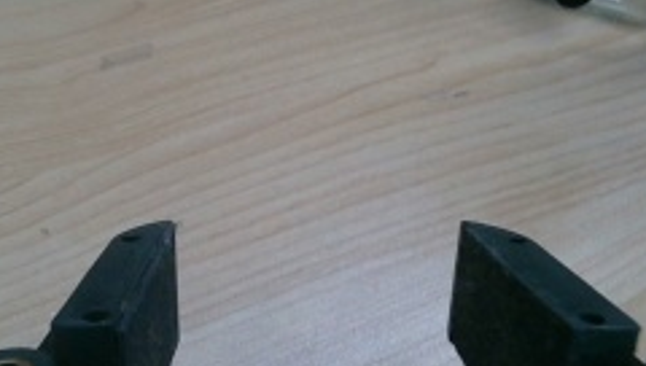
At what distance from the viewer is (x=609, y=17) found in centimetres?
27.5

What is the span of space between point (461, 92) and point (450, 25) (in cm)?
4.8

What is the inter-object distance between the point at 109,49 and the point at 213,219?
103 millimetres

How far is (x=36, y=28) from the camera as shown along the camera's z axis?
0.240 metres

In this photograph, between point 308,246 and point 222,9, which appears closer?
point 308,246

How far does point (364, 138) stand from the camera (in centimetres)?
20.4

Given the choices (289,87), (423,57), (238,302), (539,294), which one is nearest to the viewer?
(539,294)

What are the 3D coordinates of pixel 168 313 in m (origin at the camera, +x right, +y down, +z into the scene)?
(-0.026, 0.022, 0.094)

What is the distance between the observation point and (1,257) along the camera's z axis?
156 millimetres

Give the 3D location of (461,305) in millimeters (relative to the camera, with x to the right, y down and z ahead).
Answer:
(24, 21, 102)

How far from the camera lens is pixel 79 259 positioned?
15.8 centimetres

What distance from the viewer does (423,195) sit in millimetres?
188

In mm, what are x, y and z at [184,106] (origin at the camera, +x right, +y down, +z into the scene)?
(-50, -28, 210)

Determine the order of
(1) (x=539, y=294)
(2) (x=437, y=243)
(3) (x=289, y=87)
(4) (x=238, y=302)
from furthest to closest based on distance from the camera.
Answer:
(3) (x=289, y=87) → (2) (x=437, y=243) → (4) (x=238, y=302) → (1) (x=539, y=294)

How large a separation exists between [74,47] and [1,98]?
3.9cm

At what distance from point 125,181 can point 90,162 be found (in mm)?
16

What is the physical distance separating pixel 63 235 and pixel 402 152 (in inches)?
4.41

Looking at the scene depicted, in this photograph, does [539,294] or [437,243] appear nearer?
[539,294]

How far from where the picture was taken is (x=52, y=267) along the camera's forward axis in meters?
0.155

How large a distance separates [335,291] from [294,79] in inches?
3.84

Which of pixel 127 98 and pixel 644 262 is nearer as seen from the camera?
pixel 644 262

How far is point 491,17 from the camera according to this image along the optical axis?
269 mm

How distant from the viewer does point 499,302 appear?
89 millimetres
